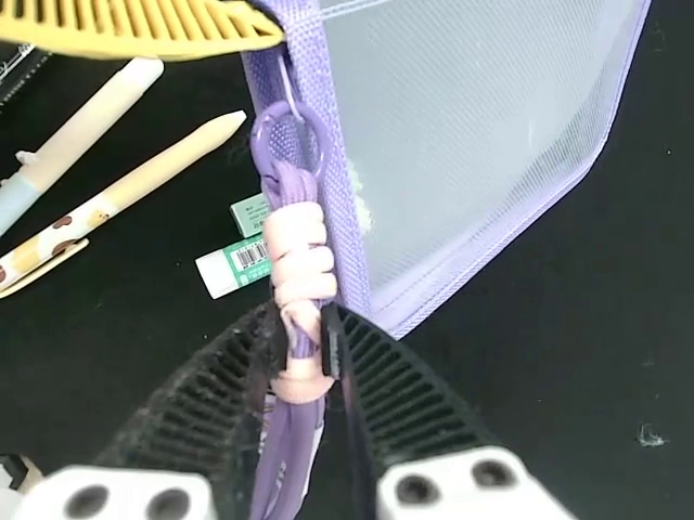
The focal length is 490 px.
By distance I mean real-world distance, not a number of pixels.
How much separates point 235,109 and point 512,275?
0.18 metres

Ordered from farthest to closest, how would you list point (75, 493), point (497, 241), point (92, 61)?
point (497, 241) > point (92, 61) > point (75, 493)

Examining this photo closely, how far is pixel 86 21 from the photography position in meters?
0.10

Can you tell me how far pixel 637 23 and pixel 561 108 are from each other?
7.2cm

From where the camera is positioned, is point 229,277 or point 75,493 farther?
point 229,277

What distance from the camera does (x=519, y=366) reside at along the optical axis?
11.78 inches

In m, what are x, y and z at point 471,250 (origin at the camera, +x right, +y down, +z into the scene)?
(0.074, -0.003, 0.278)

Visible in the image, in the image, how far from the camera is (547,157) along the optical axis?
0.28 metres

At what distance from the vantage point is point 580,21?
262 millimetres

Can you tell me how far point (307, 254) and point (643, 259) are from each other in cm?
27.8

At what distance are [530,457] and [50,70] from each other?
1.088ft

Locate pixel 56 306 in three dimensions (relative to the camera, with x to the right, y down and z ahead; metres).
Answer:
(-0.122, 0.022, 0.213)

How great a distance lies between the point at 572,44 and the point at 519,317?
6.07 inches

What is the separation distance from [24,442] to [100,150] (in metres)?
0.13

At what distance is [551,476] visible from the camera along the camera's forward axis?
31.8 cm

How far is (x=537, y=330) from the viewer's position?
300 mm

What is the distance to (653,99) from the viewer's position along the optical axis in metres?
0.30

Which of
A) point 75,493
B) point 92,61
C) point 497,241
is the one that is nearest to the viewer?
point 75,493

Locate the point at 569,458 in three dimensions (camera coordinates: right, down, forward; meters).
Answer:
(0.150, 0.133, 0.322)

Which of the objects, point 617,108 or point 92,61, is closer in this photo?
point 92,61

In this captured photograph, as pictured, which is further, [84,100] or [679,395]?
[679,395]

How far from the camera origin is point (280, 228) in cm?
12.9

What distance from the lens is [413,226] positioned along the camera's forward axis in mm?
260
